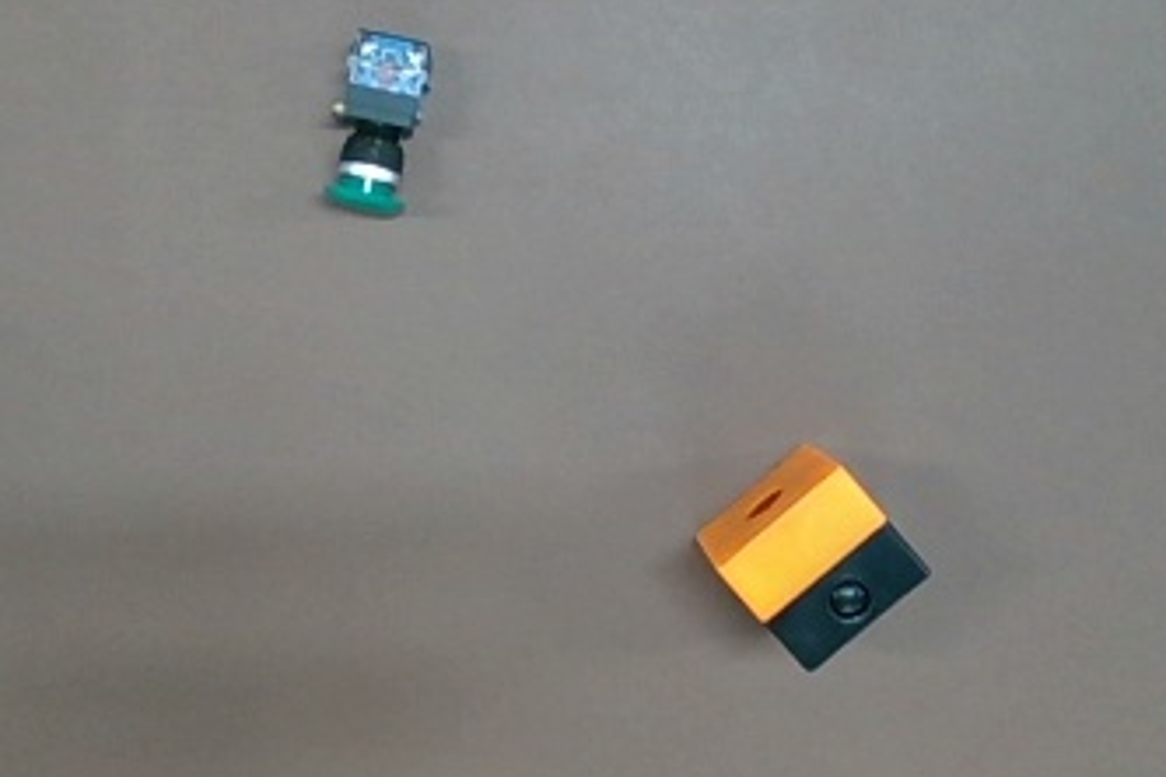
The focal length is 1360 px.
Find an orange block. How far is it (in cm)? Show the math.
Position in the image: (807, 512)
Edge pixels: (726, 582), (852, 477)
Size in the image = sqrt((852 - 726)^2 + (582 - 477)^2) = 164 px
Actual size ≈ 7.2 cm
Distance = focal length * actual size / size in the image = 1360 * 7.2 / 164 = 59.7 cm
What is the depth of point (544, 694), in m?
0.687
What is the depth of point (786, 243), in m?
0.650
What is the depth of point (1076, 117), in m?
0.638
